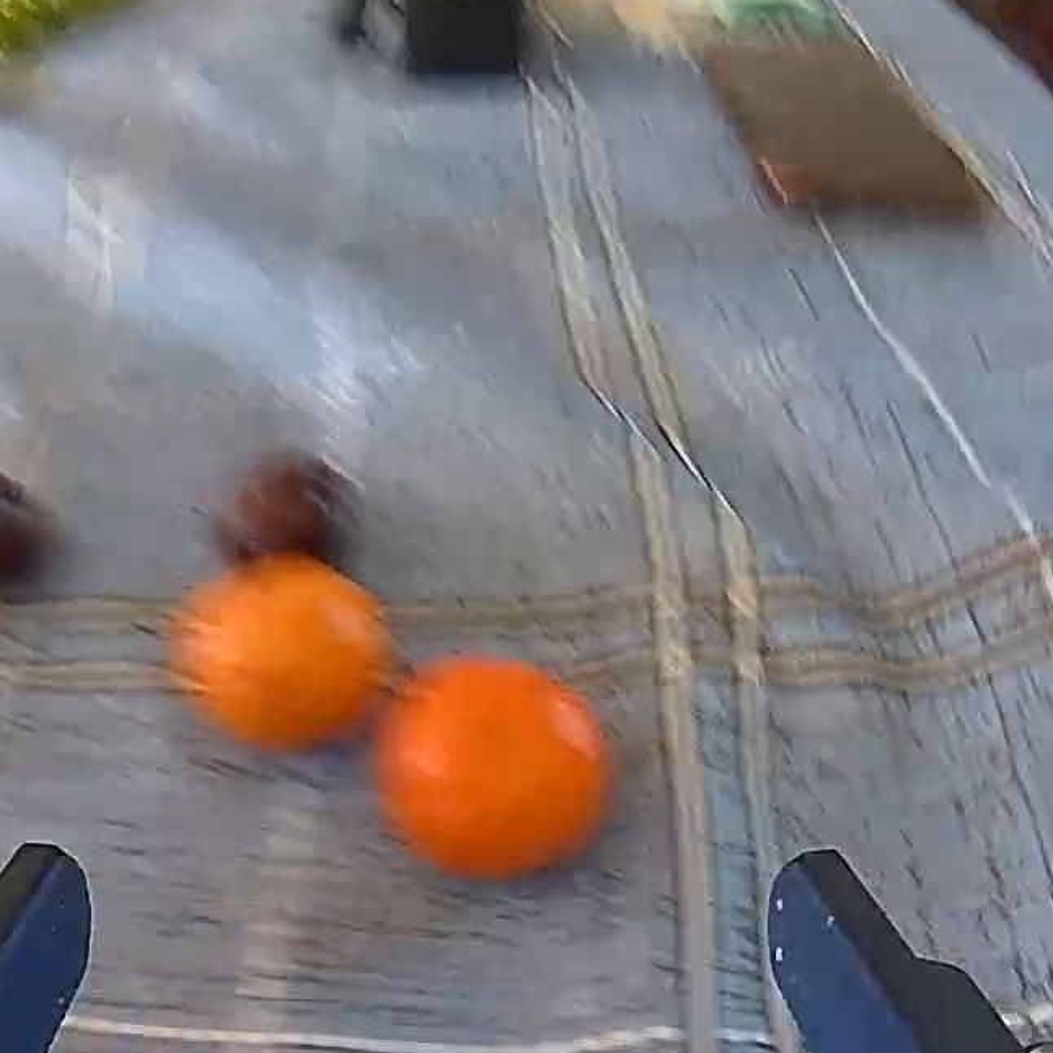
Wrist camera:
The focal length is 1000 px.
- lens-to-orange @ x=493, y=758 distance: 0.152 m
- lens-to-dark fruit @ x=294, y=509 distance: 0.201 m
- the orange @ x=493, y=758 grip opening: 0.036 m
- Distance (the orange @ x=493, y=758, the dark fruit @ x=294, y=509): 0.074 m
